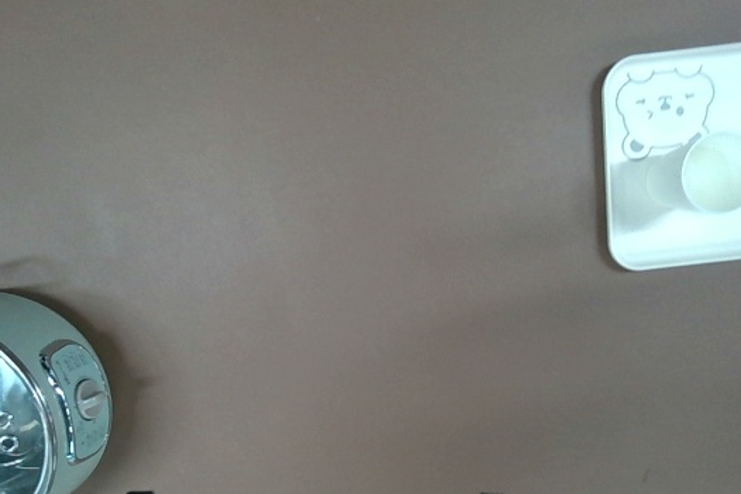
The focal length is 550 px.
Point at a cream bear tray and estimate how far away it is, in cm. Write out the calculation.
Position in the image: (667, 100)
Edges: (698, 48), (708, 261)
Apparent span = sqrt((708 - 698)**2 + (261 - 48)**2) = 213 px
Real span ~ 22.1 cm
Distance = focal length * real span / apparent span = 550 * 22.1 / 213 = 57.1 cm
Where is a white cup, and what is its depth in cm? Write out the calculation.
Position in the image: (710, 176)
Edges: (705, 137), (705, 211)
Apparent span = 211 - 137 = 74 px
Real span ~ 7.4 cm
Distance = focal length * real span / apparent span = 550 * 7.4 / 74 = 55.0 cm
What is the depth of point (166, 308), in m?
0.607
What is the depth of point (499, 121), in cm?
57.6
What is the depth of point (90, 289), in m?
0.604
